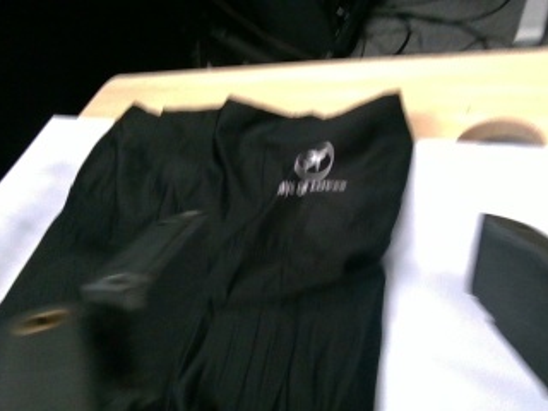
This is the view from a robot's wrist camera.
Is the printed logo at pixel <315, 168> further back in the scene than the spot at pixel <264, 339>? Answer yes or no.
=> Yes.
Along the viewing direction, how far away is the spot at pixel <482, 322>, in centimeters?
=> 14.4 centimeters.
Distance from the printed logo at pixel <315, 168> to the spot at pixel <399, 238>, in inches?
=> 2.7 inches.
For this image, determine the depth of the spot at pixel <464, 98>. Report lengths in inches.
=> 8.9 inches.
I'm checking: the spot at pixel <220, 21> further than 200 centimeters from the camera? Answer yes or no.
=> No.
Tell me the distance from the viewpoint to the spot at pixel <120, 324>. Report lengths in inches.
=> 2.3 inches.
